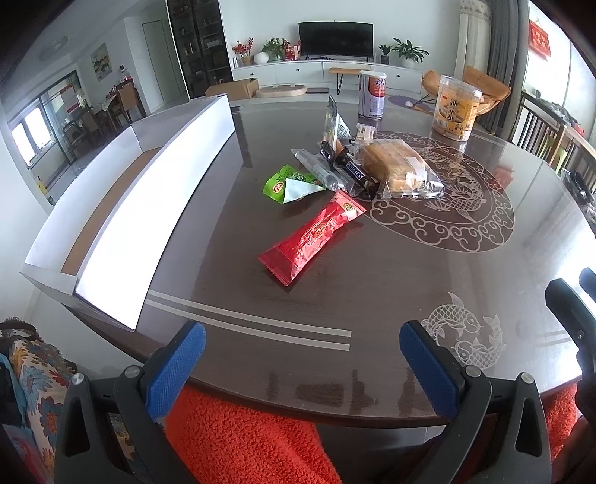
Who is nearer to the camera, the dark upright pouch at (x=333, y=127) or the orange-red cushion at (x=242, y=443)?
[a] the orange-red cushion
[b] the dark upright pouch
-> a
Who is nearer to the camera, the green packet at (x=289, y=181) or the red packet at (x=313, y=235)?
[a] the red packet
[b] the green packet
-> a
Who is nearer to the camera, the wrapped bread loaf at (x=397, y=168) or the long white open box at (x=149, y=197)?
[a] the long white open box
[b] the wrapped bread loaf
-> a
